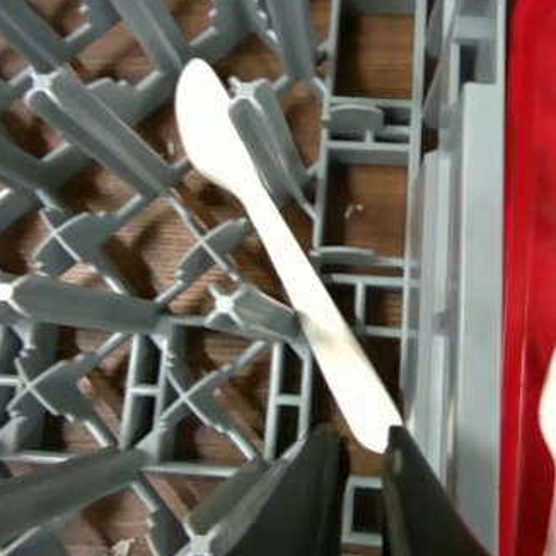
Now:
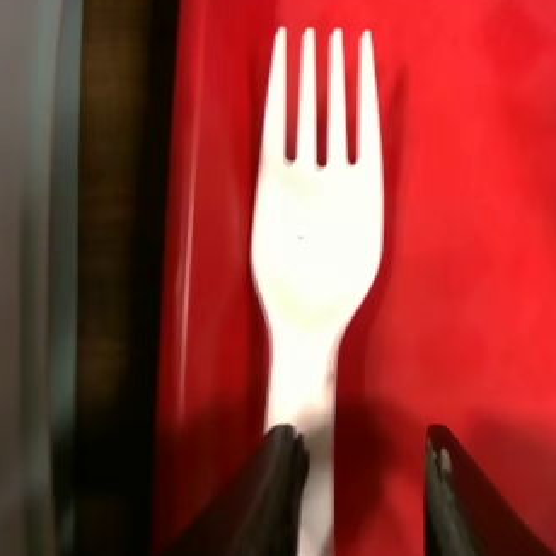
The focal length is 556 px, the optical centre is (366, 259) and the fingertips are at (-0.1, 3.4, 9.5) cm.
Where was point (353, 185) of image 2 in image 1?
out of view
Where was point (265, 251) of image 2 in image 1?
[544, 416]
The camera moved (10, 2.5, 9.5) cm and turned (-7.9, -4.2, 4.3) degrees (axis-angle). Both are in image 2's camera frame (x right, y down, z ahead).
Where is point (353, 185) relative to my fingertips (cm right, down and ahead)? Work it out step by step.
In image 1: out of view, so can't triangulate
Depth by eye ≈ 10.6 cm
Right of the camera = (x − centre x) × depth / focal length = (353 − 366) × 10.6 / 556 = -0.2 cm
Down from the camera = (y − centre y) × depth / focal length = (185 − 259) × 10.6 / 556 = -1.4 cm
From the fingertips = (right, down, depth) − fingertips = (-0.2, -1.4, 10.6) − (-0.1, 3.4, 9.5) = (-0.1, -4.8, 1.1) cm
Is that point where the fingertips would close? no
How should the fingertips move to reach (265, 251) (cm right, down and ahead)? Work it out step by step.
In image 1: (544, 416)
Lens distortion: small
With the camera's turn undone = (544, 416) rotated by (7.9, 4.2, -4.3) degrees = (593, 324)
Disparity in x = 593 − 265 = 328 px
Pixels from centre = 593 − 366 = 227 px
Depth = (focal length × move right − pixels from centre × move ahead) / disparity = (556 × 10 − 227 × 9.5) / 328 = (5560 − 2156.5) / 328 = 3403.5 / 328 = 10.4 cm
Right of the camera = (x − centre x) × depth / focal length = (265 − 366) × 10.4 / 556 = -1.9 cm
Down from the camera = (y − centre y) × depth / focal length = (251 − 259) × 10.4 / 556 = -0.1 cm
From the fingertips = (right, down, depth) − fingertips = (-1.9, -0.1, 10.4) − (-0.1, 3.4, 9.5) = (-1.8, -3.5, 0.9) cm
Is that point where the fingertips would close? no
